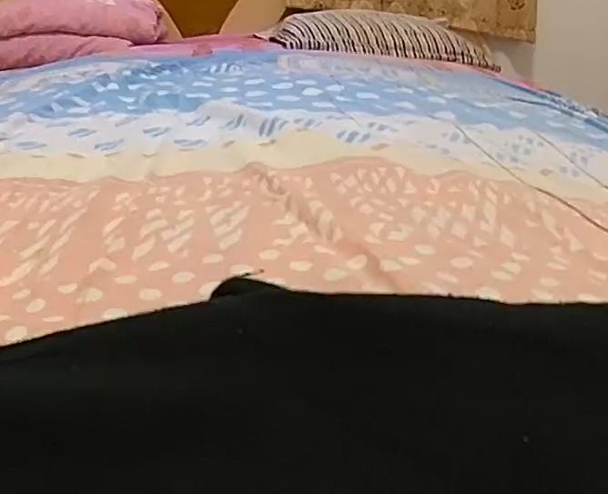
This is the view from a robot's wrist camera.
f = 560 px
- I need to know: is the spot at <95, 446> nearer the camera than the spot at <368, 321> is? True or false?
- true
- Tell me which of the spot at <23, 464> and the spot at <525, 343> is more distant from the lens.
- the spot at <525, 343>
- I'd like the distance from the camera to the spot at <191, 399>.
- approximately 13.1 cm
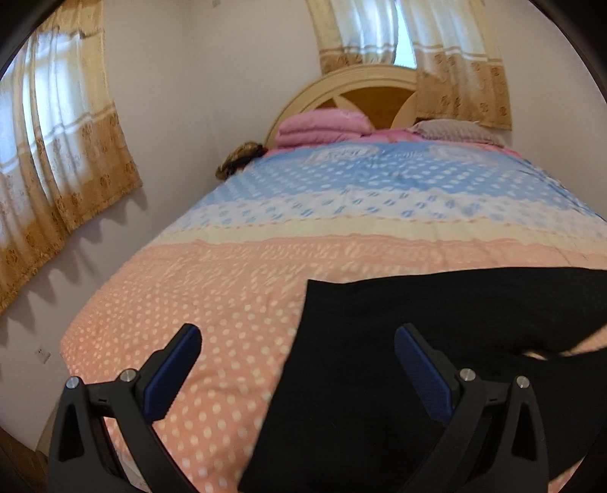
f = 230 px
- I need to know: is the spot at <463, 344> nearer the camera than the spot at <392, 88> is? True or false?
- true
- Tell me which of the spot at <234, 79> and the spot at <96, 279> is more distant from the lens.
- the spot at <234, 79>
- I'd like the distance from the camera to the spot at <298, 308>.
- approximately 26.5 cm
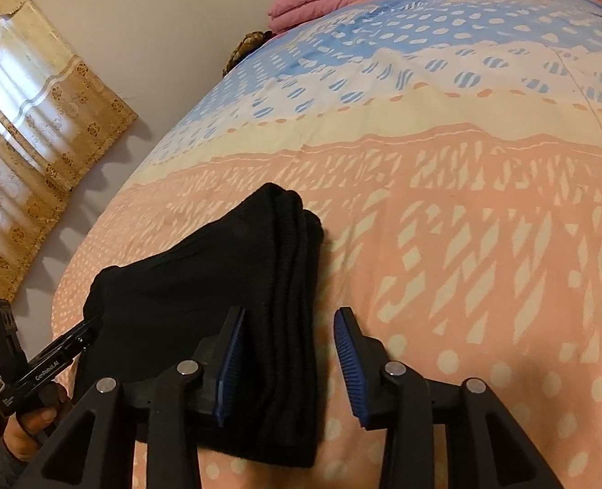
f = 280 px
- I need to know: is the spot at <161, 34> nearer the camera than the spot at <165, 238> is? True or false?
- false
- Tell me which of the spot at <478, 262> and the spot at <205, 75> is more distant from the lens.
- the spot at <205, 75>
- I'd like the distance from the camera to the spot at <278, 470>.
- approximately 9.1 cm
